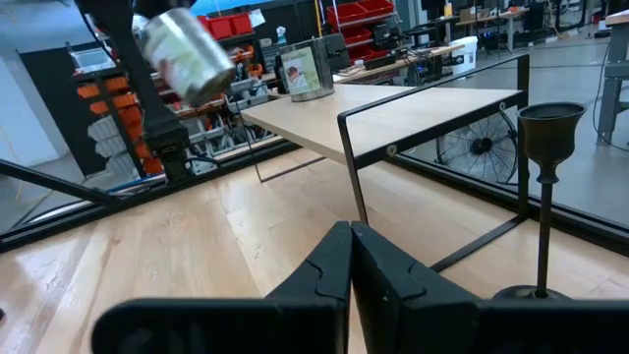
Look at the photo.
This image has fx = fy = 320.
> If a tag for the gripper must sit beside it facing the can seen at column 191, row 60, should it go on the gripper's right or left side?
Left.
> In normalised coordinates running from -1 at the left edge to +1 at the right edge, is the black candle stick holder seen at column 548, row 119's horizontal coordinate positive or negative?
Positive.
